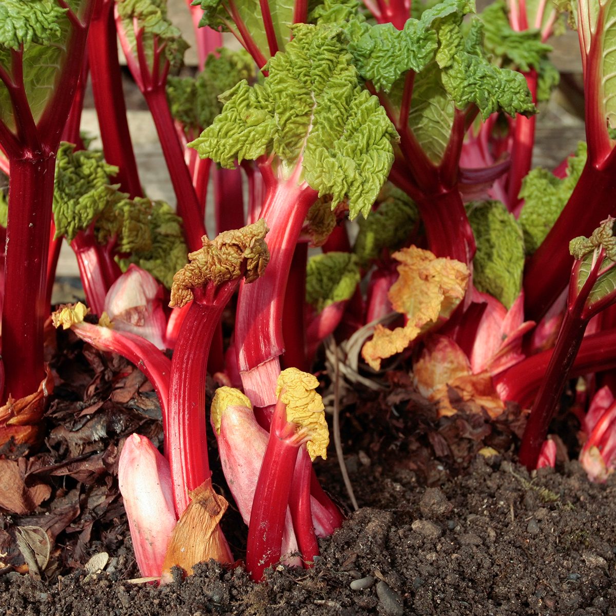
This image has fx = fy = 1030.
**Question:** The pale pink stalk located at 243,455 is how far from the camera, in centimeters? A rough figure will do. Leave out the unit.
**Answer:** 44

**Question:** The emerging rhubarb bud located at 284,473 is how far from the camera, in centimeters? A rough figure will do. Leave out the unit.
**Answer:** 42

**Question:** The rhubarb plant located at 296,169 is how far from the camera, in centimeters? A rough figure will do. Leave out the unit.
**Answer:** 46

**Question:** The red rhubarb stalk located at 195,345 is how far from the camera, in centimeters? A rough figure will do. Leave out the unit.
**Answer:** 44

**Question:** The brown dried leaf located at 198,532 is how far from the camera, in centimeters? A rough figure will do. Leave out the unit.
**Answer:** 43

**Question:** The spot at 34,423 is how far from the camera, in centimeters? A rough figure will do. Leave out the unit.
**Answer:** 48

